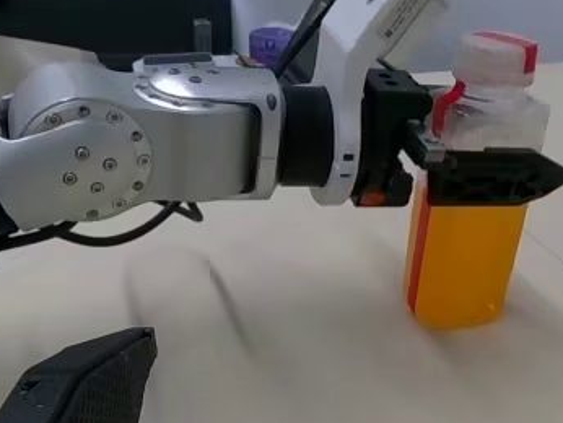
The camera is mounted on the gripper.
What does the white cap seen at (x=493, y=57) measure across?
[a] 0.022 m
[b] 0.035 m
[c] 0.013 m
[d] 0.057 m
[b]
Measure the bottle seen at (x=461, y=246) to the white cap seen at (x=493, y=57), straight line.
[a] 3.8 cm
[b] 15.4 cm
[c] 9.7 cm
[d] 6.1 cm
[c]
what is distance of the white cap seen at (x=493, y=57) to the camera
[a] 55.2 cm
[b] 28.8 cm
[b]
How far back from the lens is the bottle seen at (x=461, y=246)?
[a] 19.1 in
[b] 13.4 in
[b]
